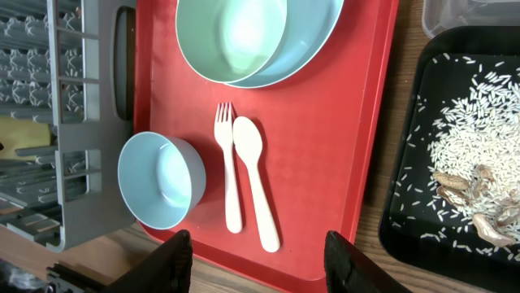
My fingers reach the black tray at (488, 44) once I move 17.4cm right, 5.9cm up and 14.1cm forward.
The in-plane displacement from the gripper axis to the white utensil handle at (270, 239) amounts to 1.4cm right and 15.1cm down.
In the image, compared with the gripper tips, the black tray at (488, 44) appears higher.
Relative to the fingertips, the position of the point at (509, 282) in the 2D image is lower.
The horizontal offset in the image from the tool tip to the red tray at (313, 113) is 5.6cm right.
